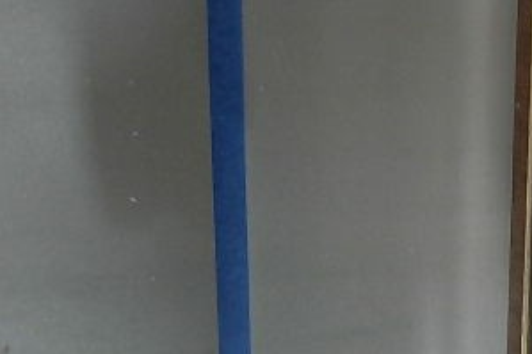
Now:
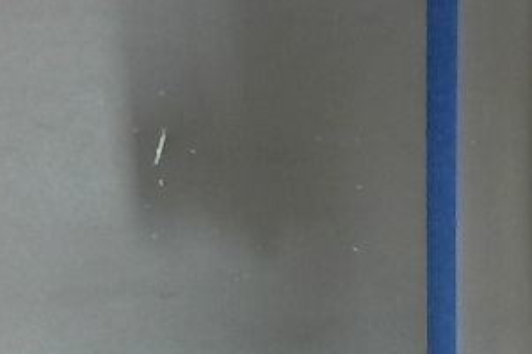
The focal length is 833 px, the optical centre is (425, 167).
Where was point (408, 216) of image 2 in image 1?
[191, 165]
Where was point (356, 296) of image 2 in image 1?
[136, 249]
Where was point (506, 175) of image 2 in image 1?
[298, 124]
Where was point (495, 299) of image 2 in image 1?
[290, 253]
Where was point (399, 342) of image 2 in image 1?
[186, 297]
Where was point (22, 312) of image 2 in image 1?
out of view
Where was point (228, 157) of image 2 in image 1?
out of view
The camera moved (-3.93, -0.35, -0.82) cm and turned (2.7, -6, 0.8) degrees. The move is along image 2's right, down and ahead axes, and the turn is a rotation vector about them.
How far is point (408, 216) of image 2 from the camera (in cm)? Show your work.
Same point in image 1: (191, 165)
Lens distortion: small
Corrected for the turn = (191, 165) rotated by (-2.7, 6, -0.8) degrees = (283, 206)
Parallax in x = 283 - 408 = -125 px
Pixels from centre = 283 - 425 = -142 px
Depth = (focal length × move right - pixels from centre × move ahead) / parallax = (833 × (-3.93) - (-142) × (-0.82)) / (-125) = (-3273.69 - 116.44) / (-125) = -3390.13 / (-125) = 27.1 cm
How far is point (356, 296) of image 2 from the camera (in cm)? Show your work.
Same point in image 1: (136, 249)
Lens distortion: small
Corrected for the turn = (136, 249) rotated by (-2.7, 6, -0.8) degrees = (231, 289)
Parallax in x = 231 - 356 = -125 px
Pixels from centre = 231 - 425 = -194 px
Depth = (focal length × move right - pixels from centre × move ahead) / parallax = (833 × (-3.93) - (-194) × (-0.82)) / (-125) = (-3273.69 - 159.08) / (-125) = -3432.77 / (-125) = 27.5 cm
